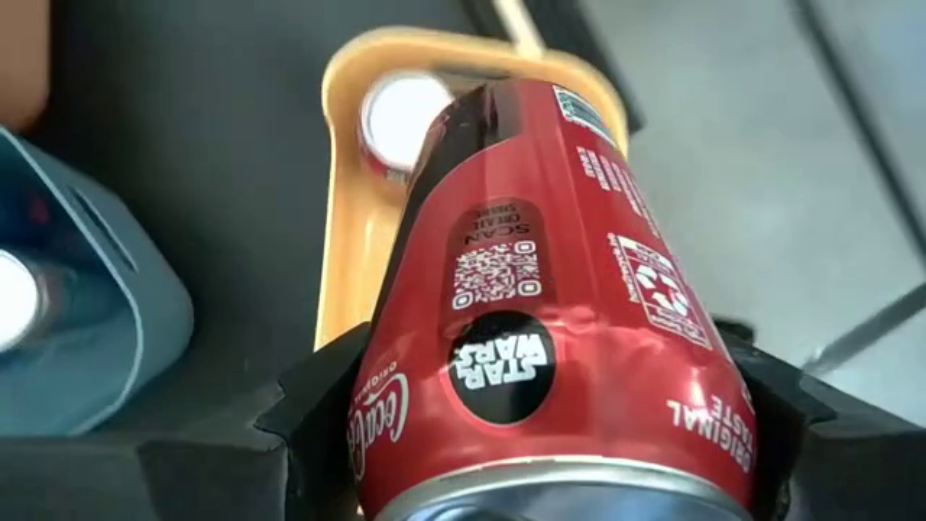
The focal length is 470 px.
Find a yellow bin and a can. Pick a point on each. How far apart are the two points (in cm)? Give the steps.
Yellow bin: pixel (387, 49), depth ≈ 27.5 cm
Can: pixel (407, 99), depth ≈ 26.9 cm
Offset across the image ≈ 3.4 cm
Depth offset = 27.5 − 26.9 = 0.6 cm
Straight-line distance = √(offset across the image² + depth offset²) = √(3.4² + 0.6²) = 3.5 cm
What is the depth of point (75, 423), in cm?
32.9
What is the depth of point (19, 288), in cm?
22.3
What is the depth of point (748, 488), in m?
0.06
